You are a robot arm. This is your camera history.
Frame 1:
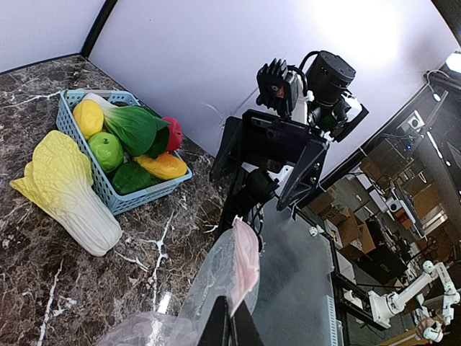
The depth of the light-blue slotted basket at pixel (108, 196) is 39.3 centimeters.
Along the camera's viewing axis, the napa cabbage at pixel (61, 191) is 31.4 centimeters out.
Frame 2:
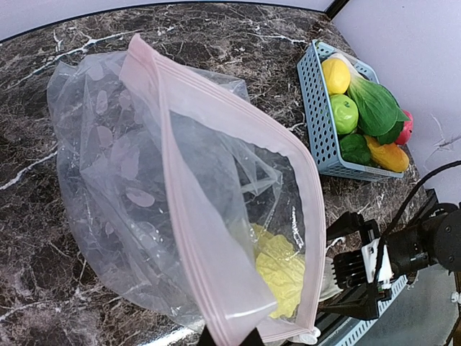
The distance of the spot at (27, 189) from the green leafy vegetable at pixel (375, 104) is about 58.3 centimeters.
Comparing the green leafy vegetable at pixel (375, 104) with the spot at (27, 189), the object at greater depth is the green leafy vegetable at pixel (375, 104).
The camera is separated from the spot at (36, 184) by 28.4 centimeters.
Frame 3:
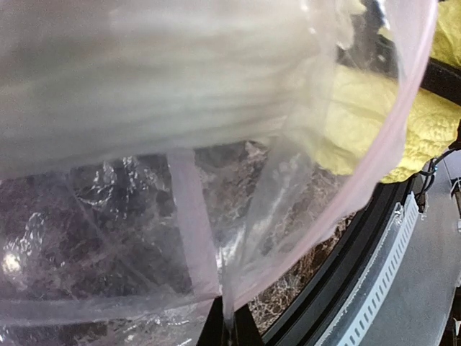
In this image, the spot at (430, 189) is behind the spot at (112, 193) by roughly 25.3 centimeters.
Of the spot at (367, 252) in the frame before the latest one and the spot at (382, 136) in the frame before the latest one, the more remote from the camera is the spot at (382, 136) in the frame before the latest one.
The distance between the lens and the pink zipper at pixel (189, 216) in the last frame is 15.3 centimeters.
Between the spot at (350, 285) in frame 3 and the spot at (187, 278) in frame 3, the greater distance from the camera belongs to the spot at (350, 285) in frame 3.
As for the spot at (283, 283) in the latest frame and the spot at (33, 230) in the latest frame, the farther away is the spot at (283, 283) in the latest frame.
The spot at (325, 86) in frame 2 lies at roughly 41.1 centimeters from the camera.
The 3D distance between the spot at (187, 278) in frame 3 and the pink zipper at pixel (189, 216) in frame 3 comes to 4.0 centimeters.
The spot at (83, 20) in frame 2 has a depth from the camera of 38.2 centimeters.
